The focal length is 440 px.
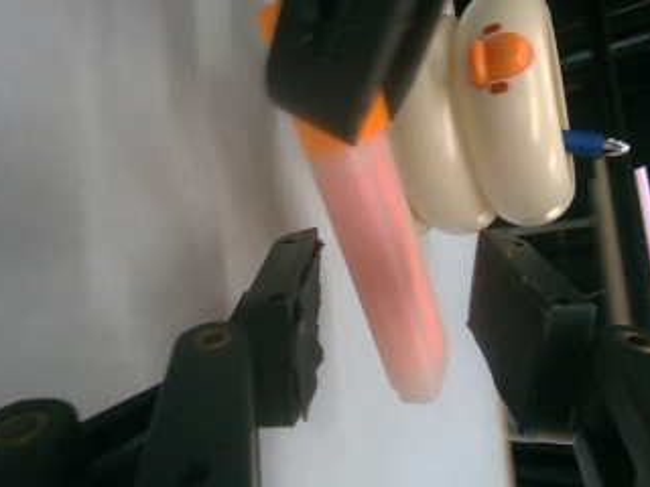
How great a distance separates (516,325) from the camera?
0.257 feet

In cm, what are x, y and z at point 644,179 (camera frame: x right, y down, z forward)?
(106.6, -21.3, 139.7)

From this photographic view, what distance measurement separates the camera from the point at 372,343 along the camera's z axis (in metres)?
0.22

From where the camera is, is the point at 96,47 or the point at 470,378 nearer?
the point at 96,47

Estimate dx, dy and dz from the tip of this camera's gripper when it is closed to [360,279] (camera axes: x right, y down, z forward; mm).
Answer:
(-7, 3, 2)

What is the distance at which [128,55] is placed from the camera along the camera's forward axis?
0.13 meters

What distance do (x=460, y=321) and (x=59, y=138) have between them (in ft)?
1.01

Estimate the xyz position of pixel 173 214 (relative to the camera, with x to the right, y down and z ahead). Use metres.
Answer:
(-0.044, -0.009, 0.133)

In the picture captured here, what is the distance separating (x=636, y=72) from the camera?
154.4 cm

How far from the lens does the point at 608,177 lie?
40.29 inches

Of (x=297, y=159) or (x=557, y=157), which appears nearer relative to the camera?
(x=557, y=157)

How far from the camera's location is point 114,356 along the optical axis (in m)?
0.11

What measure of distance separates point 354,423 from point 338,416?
0.01 metres

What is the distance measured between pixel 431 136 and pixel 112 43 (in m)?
0.11

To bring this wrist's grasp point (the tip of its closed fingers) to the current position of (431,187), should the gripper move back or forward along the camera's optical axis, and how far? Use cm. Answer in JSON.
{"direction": "forward", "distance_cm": 6.4}

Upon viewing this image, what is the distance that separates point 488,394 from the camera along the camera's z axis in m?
0.39

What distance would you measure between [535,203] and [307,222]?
3.66 inches

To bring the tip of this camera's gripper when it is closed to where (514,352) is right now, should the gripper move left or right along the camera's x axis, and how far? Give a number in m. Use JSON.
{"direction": "right", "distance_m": 0.019}

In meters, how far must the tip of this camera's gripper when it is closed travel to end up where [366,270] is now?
0.007

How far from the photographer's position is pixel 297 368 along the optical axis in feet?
0.25

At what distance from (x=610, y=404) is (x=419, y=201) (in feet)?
0.43

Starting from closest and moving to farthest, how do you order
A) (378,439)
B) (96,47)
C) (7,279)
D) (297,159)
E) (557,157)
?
(7,279), (96,47), (557,157), (297,159), (378,439)

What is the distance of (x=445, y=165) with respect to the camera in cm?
16.8

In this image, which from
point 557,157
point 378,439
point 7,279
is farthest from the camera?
point 378,439

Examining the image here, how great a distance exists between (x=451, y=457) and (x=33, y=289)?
28.5 cm

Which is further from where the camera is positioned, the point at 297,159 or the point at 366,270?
the point at 297,159

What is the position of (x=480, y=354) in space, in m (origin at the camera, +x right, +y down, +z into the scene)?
(0.139, 0.099, 0.385)
